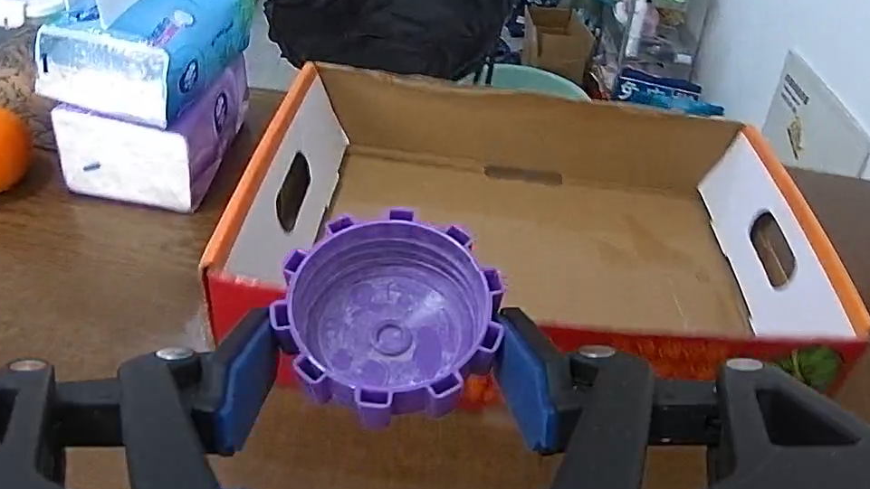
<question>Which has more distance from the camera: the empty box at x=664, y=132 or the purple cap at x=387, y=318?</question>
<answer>I think the empty box.</answer>
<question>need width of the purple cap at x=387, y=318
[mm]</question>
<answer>Best guess: 48 millimeters.</answer>
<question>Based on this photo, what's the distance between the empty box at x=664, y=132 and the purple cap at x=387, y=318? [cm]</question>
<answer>That's roughly 37.6 centimeters.</answer>
